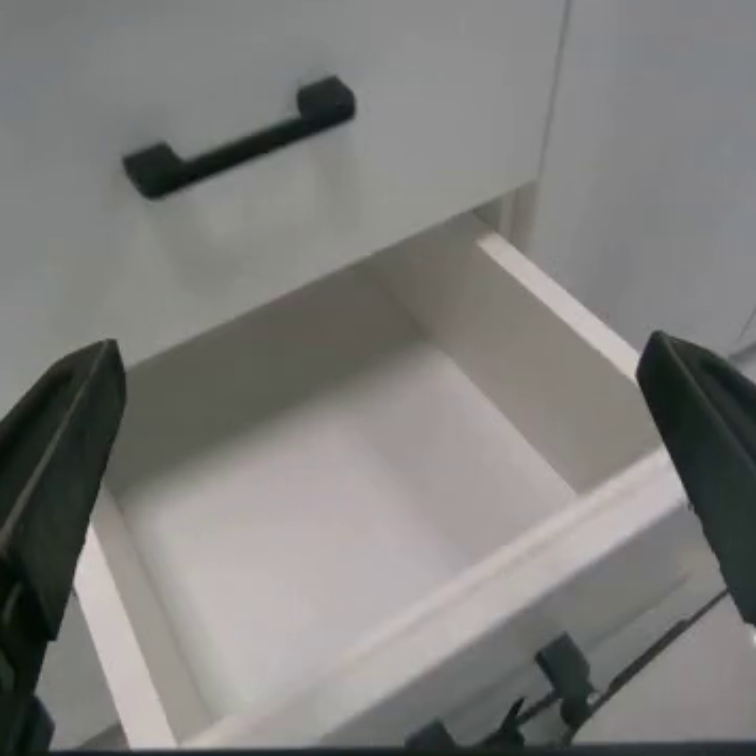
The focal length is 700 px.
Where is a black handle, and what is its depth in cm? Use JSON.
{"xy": [158, 171], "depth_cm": 24.3}
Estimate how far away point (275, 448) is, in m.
0.52
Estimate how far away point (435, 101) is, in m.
0.30
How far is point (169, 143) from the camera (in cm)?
24.9
